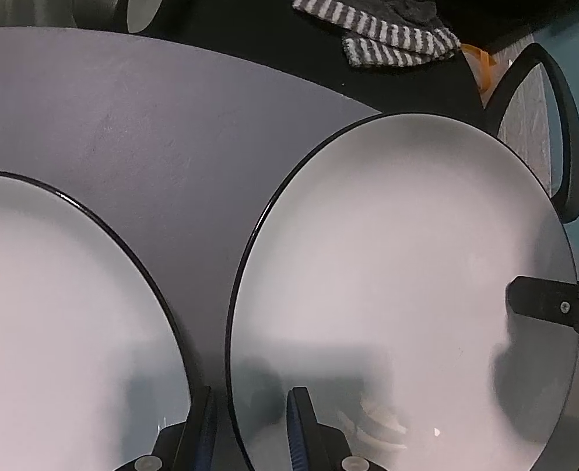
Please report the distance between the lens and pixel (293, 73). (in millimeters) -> 396 millimeters.
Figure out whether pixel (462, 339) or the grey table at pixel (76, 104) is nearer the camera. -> The grey table at pixel (76, 104) sits closer.
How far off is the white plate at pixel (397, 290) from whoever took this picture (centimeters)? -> The white plate at pixel (397, 290) sits about 15.5 centimeters away.
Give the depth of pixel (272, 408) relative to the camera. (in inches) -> I'd say 4.8 inches.
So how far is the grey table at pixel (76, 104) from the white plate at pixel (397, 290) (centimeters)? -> Close to 17.1 centimeters.
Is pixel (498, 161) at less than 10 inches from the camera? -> Yep
